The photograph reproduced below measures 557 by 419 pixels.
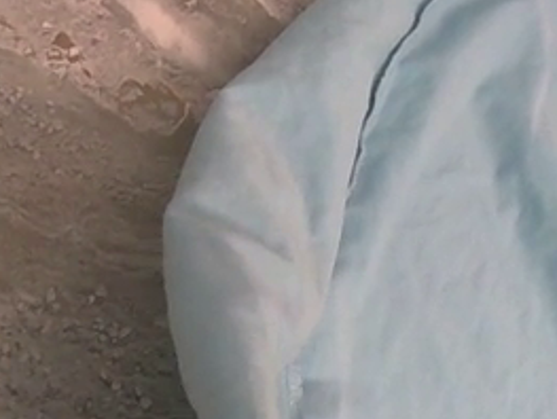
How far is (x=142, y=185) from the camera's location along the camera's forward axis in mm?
237

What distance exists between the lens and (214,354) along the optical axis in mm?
160

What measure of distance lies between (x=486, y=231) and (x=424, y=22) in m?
0.079

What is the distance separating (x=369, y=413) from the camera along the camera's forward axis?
0.803 ft

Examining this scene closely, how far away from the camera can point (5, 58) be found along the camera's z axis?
0.225 m

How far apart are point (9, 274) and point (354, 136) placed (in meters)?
0.116

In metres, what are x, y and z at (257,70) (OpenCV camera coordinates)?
(-0.006, -0.040, 0.249)

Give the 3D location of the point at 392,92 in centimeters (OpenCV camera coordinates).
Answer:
(3.9, -3.9, 29.3)

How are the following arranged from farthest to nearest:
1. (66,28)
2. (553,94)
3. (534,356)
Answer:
(553,94)
(534,356)
(66,28)

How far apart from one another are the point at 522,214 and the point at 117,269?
151 mm

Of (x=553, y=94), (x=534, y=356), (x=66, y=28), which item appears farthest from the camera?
(x=553, y=94)

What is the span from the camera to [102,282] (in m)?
0.221

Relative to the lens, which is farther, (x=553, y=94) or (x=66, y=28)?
(x=553, y=94)

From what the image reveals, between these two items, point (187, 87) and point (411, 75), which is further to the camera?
point (411, 75)

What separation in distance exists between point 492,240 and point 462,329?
0.036 m

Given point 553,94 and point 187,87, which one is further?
point 553,94

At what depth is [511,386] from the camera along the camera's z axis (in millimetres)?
276

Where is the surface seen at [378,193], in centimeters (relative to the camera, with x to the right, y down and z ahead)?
(3.2, -0.5, 27.2)

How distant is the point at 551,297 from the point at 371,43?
10.8 centimetres

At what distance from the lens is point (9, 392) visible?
19.8cm

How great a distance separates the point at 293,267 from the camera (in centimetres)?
21.2

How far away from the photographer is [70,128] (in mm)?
229

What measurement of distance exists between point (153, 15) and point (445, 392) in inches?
5.79
